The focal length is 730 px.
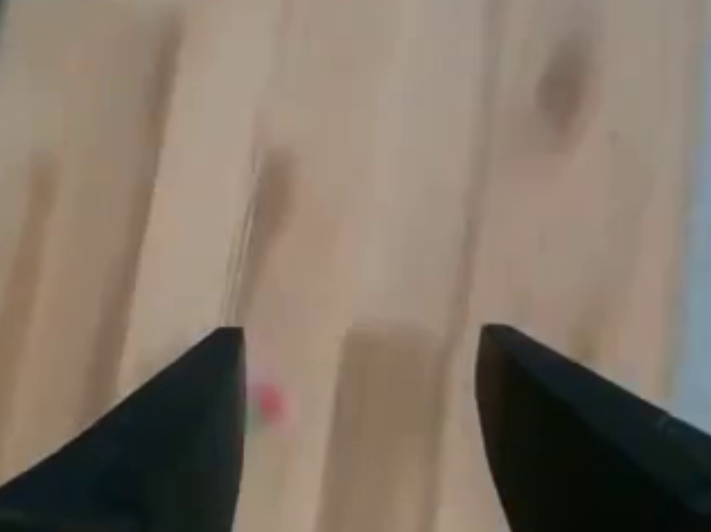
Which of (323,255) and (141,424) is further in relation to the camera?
(323,255)

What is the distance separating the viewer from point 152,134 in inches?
12.11

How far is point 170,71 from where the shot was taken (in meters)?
0.310

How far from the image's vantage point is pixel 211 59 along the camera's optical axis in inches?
12.09

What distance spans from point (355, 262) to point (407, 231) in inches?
0.93

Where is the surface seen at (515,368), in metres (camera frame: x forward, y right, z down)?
(0.090, 0.019, 0.012)

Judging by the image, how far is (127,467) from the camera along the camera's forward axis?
0.065 m

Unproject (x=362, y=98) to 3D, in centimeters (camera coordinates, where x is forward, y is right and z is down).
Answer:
(29.4, 0.2, -6.8)

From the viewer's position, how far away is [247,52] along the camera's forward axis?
305 mm

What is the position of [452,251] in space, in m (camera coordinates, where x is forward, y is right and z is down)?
(0.282, 0.036, -0.006)

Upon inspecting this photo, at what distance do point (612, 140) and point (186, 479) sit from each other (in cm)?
24.4

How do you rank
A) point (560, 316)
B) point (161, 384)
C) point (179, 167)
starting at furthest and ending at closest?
1. point (179, 167)
2. point (560, 316)
3. point (161, 384)

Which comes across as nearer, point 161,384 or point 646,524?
point 646,524

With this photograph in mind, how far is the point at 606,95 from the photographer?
11.01 inches

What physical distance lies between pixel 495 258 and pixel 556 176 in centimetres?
3.8

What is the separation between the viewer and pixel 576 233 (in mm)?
276

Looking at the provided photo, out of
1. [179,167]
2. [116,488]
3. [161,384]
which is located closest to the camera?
[116,488]

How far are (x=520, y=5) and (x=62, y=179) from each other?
206 millimetres

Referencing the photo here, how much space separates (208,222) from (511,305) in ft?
0.407

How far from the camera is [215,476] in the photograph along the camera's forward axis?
0.084 m

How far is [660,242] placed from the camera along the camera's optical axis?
271 millimetres

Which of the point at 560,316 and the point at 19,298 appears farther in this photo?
the point at 19,298
